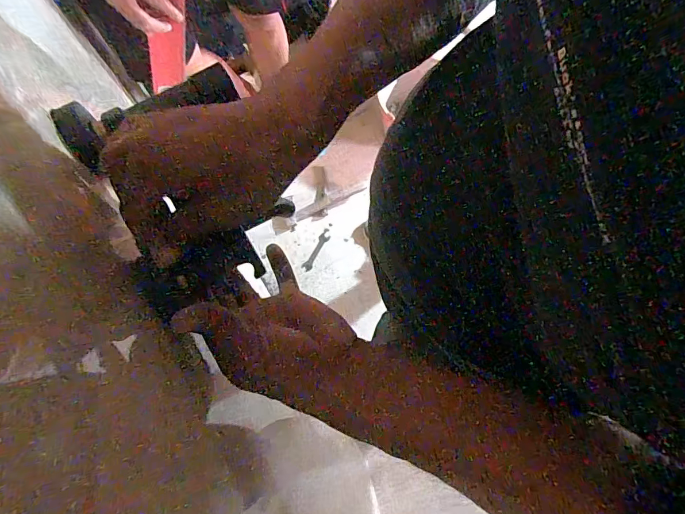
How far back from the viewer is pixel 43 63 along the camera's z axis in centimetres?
66.0

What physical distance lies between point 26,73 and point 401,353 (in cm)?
72.4

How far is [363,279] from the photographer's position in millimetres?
1392

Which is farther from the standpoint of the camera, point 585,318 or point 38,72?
point 38,72

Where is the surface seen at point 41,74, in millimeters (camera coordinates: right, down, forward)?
(-483, -293, 669)

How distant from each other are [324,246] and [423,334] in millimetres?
1083

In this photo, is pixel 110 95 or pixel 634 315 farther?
pixel 110 95

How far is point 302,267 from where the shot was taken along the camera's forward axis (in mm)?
1400

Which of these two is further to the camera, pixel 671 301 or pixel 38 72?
pixel 38 72

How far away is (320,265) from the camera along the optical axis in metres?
1.408

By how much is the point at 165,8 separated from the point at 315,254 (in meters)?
0.876

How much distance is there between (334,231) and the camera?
143.8cm

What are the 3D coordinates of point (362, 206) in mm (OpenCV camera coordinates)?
(71, -176, 1443)

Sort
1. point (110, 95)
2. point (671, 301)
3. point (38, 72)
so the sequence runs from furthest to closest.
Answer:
point (110, 95) → point (38, 72) → point (671, 301)

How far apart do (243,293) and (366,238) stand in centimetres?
107.8

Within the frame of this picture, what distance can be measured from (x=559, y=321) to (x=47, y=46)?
796 millimetres

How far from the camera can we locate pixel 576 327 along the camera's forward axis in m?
0.321

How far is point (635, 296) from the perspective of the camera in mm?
309

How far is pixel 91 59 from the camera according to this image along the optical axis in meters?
0.692

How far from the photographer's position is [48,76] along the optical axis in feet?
2.223

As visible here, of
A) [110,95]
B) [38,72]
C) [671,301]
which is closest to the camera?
[671,301]

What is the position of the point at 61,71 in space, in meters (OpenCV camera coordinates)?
(-0.460, -0.303, 0.682)

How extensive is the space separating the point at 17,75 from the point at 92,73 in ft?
0.347
